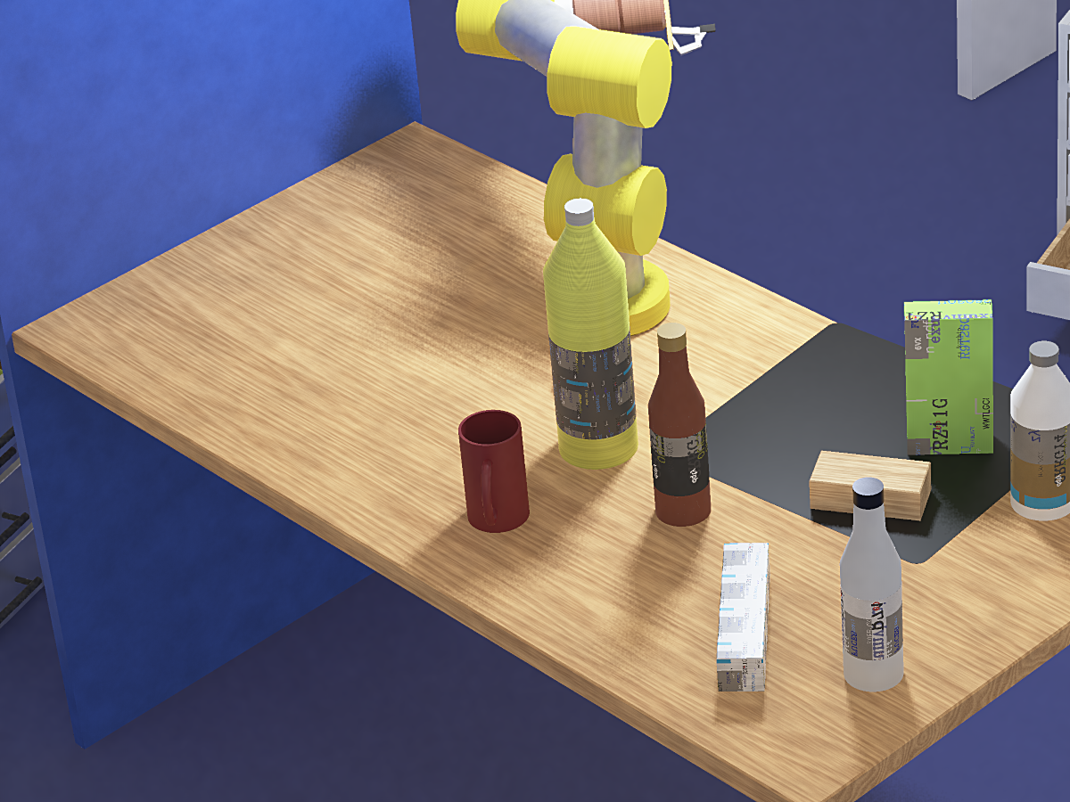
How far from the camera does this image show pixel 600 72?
392.2 centimetres

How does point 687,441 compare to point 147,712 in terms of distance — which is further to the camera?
point 147,712

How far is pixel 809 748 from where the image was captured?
3.430 meters

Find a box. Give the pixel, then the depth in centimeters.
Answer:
(744, 617), 353.8 centimeters

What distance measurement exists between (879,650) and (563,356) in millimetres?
527

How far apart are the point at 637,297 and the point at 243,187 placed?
1.885ft

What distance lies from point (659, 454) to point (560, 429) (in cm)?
17.8

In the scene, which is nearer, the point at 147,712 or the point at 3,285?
the point at 3,285

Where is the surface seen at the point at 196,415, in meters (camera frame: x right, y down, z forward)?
(-0.384, 0.017, 3.992)

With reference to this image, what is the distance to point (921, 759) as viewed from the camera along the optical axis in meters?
4.376

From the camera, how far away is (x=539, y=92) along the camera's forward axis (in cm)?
584.9

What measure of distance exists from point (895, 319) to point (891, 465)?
4.851ft

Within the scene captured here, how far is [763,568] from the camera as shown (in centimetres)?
360.4

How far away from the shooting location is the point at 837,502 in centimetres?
373.7

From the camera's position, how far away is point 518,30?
13.508 ft

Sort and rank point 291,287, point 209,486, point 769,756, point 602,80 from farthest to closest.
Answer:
point 209,486 > point 291,287 > point 602,80 > point 769,756

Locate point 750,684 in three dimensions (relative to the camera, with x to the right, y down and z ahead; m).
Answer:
(0.215, 0.283, 3.503)

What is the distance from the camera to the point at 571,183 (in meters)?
3.993

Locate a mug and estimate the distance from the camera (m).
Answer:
(494, 470), 3.716 m
